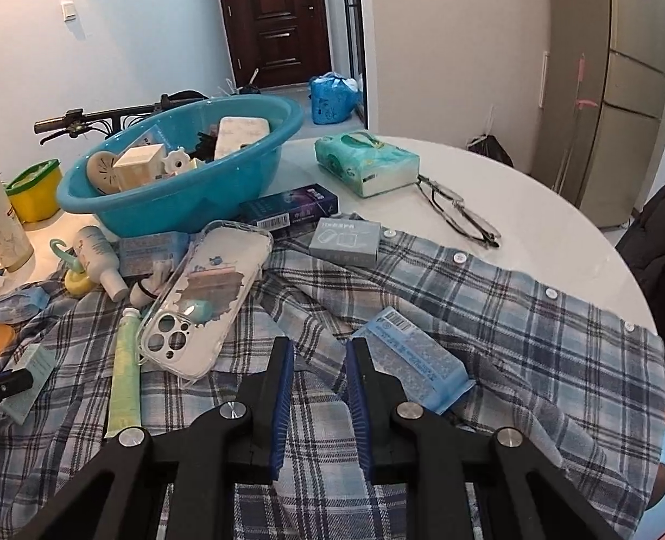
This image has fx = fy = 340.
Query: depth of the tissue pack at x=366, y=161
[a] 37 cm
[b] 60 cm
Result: a
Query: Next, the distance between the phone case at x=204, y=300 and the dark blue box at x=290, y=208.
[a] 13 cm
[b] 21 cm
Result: a
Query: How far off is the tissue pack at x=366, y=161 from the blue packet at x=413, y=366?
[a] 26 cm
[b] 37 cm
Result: a
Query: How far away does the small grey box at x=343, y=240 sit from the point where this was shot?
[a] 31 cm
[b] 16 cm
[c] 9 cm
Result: a
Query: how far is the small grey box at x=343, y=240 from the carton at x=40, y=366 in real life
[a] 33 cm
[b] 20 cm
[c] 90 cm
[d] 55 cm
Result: a
